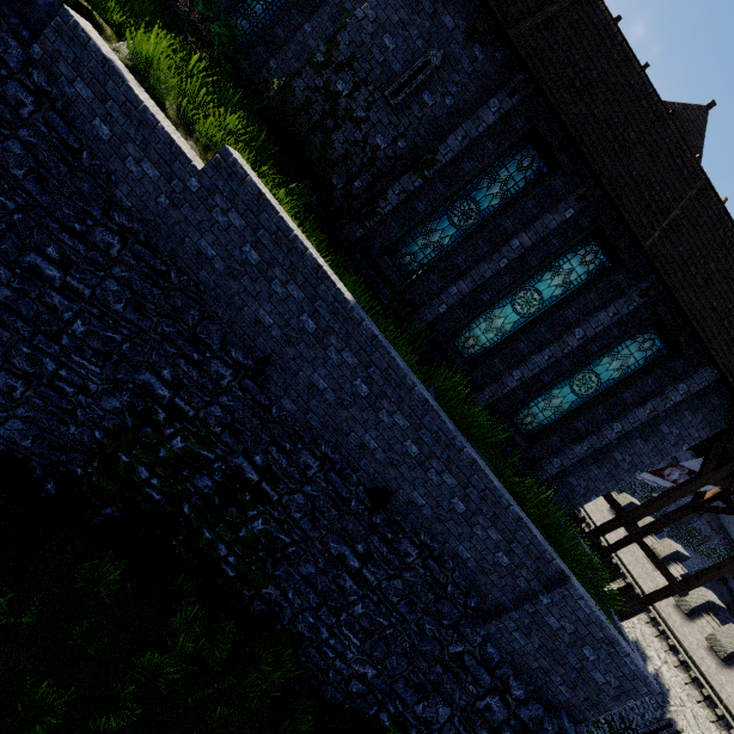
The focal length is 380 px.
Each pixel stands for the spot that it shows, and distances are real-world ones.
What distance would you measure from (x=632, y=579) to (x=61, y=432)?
37.8 metres

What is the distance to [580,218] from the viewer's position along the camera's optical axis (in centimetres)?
979

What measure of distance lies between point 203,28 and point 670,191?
12921 mm

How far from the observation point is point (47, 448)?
7.11 metres

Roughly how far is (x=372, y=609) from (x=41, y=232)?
30.5 feet

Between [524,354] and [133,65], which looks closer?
[133,65]

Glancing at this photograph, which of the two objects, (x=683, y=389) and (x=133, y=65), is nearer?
(x=133, y=65)

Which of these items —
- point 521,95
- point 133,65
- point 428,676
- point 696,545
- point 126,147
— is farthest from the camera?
point 696,545

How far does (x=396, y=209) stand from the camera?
33.4 ft

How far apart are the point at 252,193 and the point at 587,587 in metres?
10.6

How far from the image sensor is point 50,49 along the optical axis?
235 inches

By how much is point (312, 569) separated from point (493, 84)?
11.9 meters

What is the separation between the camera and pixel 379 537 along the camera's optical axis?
7.73 m

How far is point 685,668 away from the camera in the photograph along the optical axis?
78.3ft

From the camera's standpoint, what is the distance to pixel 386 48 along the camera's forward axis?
369 inches

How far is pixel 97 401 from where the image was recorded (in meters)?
6.97

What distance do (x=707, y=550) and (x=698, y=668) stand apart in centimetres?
3530

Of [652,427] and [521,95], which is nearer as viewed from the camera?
[521,95]

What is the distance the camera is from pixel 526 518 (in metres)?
7.73

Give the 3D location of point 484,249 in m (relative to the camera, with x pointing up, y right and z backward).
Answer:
(3.17, 3.17, -10.22)

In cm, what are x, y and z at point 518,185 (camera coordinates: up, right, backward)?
(475, 397, -994)

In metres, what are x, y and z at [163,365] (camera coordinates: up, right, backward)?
(0.04, -3.68, -6.94)

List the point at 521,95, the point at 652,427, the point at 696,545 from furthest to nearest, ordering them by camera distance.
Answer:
the point at 696,545 > the point at 652,427 > the point at 521,95
